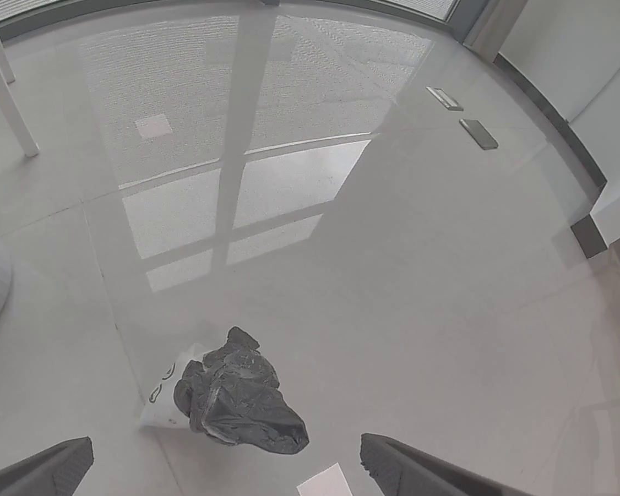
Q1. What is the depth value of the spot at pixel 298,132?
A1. 58 cm or so.

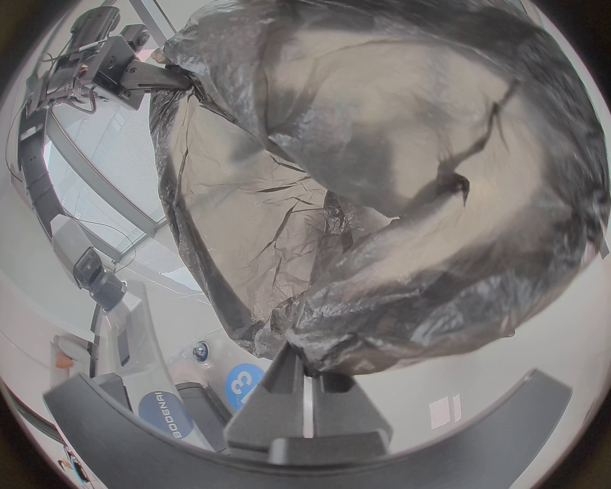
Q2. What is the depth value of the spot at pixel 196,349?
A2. 29 cm or so.

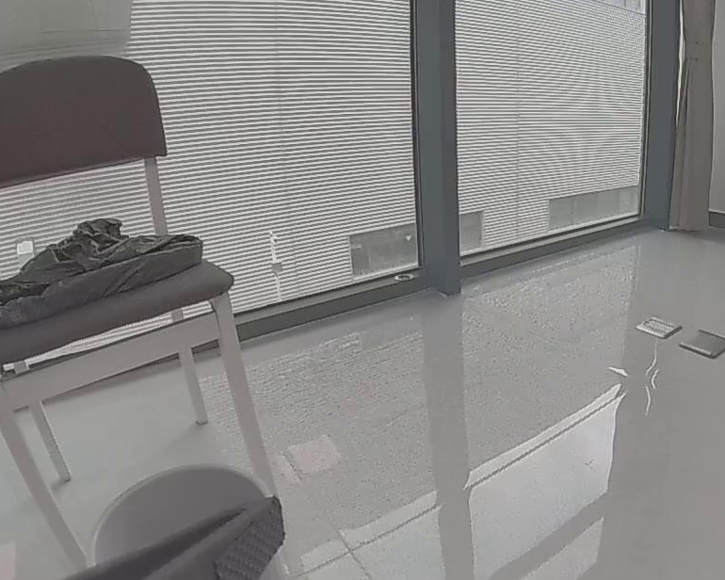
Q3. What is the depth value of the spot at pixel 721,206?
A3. 220 cm or so.

